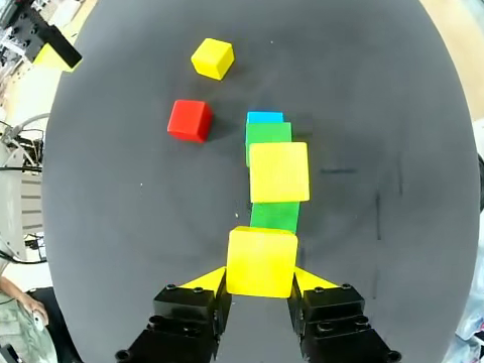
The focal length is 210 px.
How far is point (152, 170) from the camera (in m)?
0.192
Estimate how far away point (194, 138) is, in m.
0.183
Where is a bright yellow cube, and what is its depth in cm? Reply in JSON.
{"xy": [278, 171], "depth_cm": 10.6}
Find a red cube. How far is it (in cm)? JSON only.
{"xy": [190, 124], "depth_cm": 16.6}
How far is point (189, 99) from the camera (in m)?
0.195
